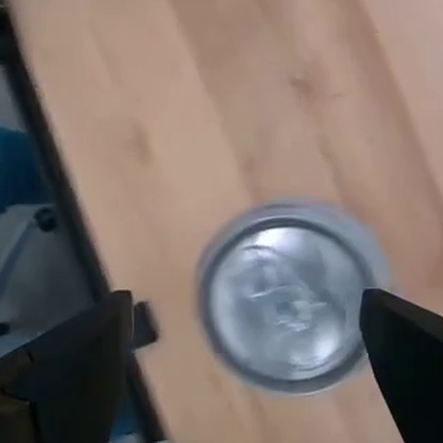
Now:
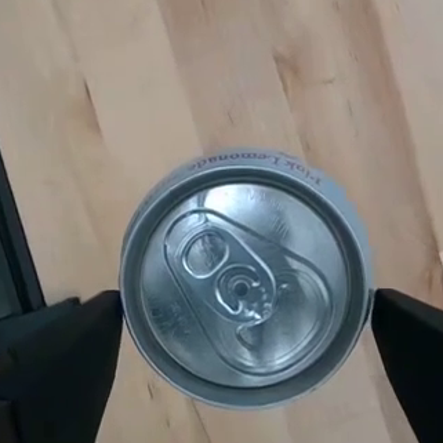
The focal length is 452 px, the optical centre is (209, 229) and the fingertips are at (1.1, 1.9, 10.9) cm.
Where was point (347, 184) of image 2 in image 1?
[365, 183]
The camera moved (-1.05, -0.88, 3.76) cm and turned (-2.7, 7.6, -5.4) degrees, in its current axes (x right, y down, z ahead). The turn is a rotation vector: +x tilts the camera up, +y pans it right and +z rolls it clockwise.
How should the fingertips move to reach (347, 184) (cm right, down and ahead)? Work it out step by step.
Same point in image 1: (365, 183)
Lens distortion: small
Corrected for the turn = (365, 183) rotated by (2.7, -7.6, 5.4) degrees = (306, 175)
Parallax in x = 306 − 347 = -41 px
Pixels from centre = 306 − 209 = 97 px
Depth = (focal length × move right − pixels from centre × move ahead) ÷ parallax = (452 × (-1.05) − 97 × 3.76) ÷ (-41) = (-474.6 − 364.72) ÷ (-41) = -839.32 ÷ (-41) = 20.5 cm
Right of the camera = (x − centre x) × depth ÷ focal length = (347 − 209) × 20.5 ÷ 452 = 6.3 cm
Down from the camera = (y − centre y) × depth ÷ focal length = (184 − 229) × 20.5 ÷ 452 = -2.0 cm
Offset = (right, down, depth) − fingertips = (6.3, -2.0, 20.5) − (1.1, 1.9, 10.9) = (5.2, -3.9, 9.6) cm
Between the fingers? no
